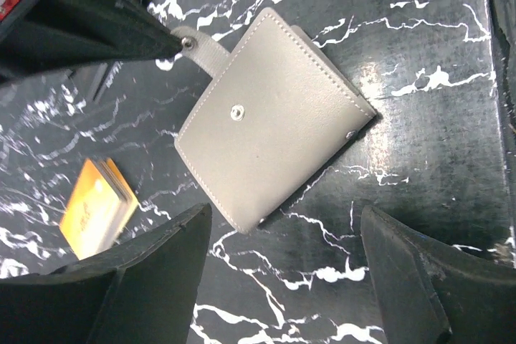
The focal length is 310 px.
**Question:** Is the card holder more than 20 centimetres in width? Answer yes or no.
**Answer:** No.

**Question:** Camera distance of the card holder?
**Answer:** 16.4 centimetres.

